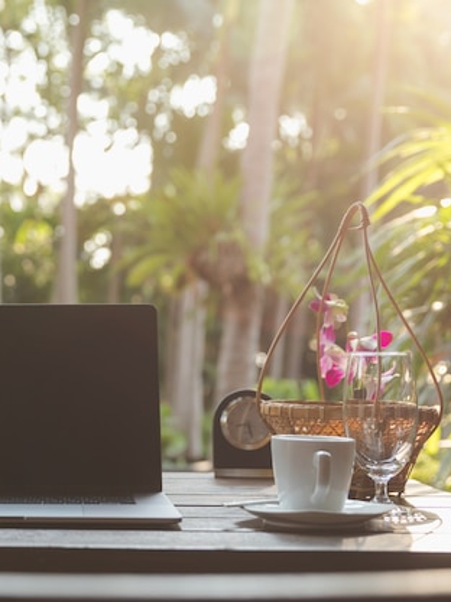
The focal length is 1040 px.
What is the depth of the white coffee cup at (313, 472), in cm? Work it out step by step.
Edges: (271, 463), (354, 463)
Physical size ≈ 11.8 cm
Size in pixels = 354 − 271 = 83 px
Distance from the camera = focal length × physical size / size in pixels = 1040 × 11.8 / 83 = 147.9 cm
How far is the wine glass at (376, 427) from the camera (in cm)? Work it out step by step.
Edges: (380, 351), (380, 503)
Physical size ≈ 24.0 cm
Size in pixels = 503 − 351 = 152 px
Distance from the camera = focal length × physical size / size in pixels = 1040 × 24.0 / 152 = 164.2 cm
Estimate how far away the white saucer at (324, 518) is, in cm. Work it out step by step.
Edges: (246, 511), (392, 509)
Physical size ≈ 20.5 cm
Size in pixels = √((392 − 246)² + (511 − 509)²) = 146 px
Distance from the camera = focal length × physical size / size in pixels = 1040 × 20.5 / 146 = 146.0 cm
